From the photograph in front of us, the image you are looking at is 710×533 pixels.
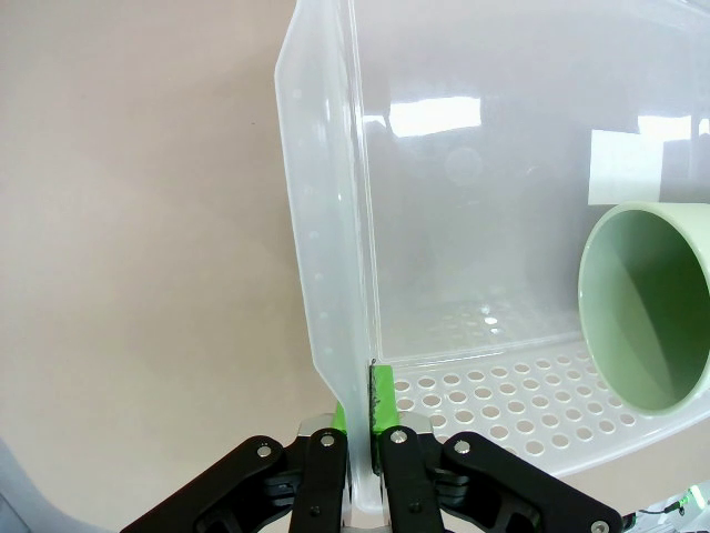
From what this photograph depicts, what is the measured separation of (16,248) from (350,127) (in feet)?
0.77

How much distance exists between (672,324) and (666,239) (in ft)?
0.16

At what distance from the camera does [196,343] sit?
0.22m

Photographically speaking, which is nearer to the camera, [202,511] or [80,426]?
[202,511]

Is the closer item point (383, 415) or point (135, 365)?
point (383, 415)

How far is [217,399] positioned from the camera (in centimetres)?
23.3

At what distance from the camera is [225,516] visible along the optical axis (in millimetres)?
80

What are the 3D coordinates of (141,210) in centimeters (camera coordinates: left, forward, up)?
(11.3, 19.0, 3.3)

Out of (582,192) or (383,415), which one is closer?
(383,415)

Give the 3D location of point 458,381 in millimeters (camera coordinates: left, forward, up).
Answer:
(-56, 208, -59)

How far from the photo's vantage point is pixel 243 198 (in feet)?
0.61

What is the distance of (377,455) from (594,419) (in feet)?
0.46

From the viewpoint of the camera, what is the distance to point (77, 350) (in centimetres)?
22.9

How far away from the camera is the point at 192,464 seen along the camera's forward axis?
26.0 cm

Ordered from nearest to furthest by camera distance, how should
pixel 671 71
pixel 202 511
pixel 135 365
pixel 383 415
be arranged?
1. pixel 202 511
2. pixel 383 415
3. pixel 671 71
4. pixel 135 365

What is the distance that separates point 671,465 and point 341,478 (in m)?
0.36

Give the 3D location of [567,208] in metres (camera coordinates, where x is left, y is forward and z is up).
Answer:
(-0.110, 0.187, 0.033)

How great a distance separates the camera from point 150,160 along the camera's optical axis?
7.11 inches

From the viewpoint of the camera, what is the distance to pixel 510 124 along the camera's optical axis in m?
0.17

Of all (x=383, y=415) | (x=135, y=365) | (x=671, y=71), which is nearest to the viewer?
(x=383, y=415)

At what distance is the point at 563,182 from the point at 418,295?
0.10 m

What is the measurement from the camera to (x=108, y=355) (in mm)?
228

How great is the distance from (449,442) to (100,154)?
0.21 m
